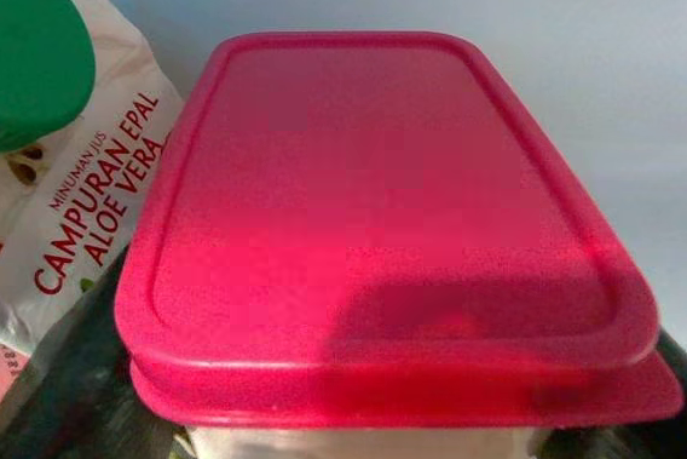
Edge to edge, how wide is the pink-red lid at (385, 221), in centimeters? Probably around 6.0 cm.
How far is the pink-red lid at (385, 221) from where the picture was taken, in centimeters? 6.2 cm from the camera.
